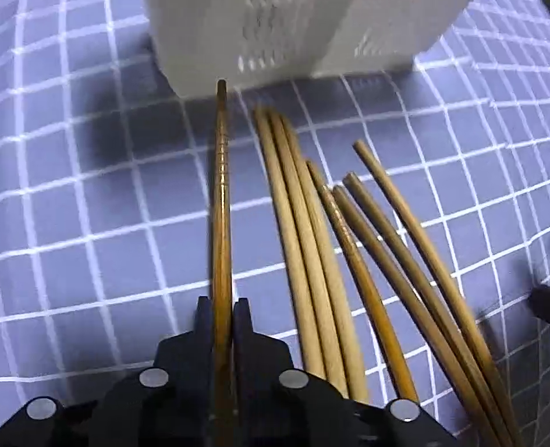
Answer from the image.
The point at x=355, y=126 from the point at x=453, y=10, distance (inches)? 2.9 inches
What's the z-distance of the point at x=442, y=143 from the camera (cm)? 17.0 centimetres
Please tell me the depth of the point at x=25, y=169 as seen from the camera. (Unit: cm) 13.3 centimetres
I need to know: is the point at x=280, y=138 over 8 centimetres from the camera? yes
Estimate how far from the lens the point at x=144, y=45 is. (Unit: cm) 15.3 centimetres
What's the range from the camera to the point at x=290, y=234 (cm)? 14.6 centimetres
